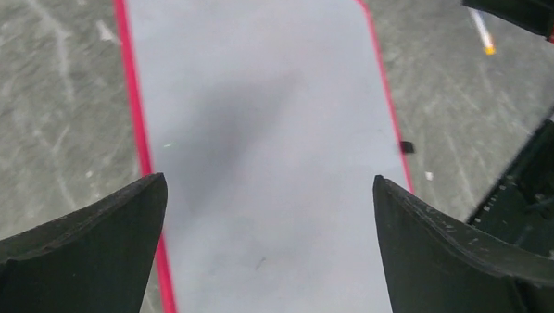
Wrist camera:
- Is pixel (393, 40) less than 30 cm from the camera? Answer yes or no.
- No
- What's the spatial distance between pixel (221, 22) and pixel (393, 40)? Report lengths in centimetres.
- 27.2 cm
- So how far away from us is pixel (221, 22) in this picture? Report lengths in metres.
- 0.284 m
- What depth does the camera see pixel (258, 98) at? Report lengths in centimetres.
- 29.3 cm
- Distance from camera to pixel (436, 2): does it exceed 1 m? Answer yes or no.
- No
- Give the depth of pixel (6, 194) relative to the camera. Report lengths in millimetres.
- 347 mm
